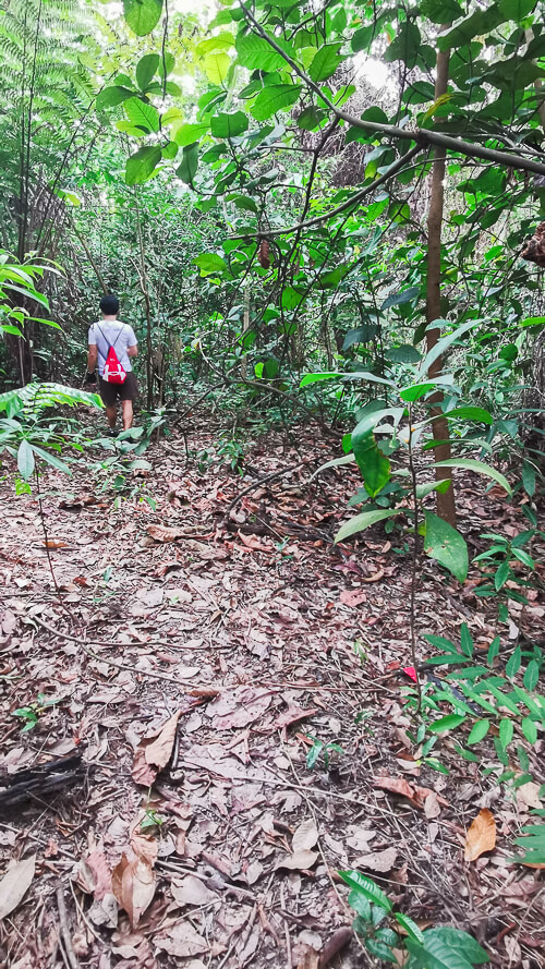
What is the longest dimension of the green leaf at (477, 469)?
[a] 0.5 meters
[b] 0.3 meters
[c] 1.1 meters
b
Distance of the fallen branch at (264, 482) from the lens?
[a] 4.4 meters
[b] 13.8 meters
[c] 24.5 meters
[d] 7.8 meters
a
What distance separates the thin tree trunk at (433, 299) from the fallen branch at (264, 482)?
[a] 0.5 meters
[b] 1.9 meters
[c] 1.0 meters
b
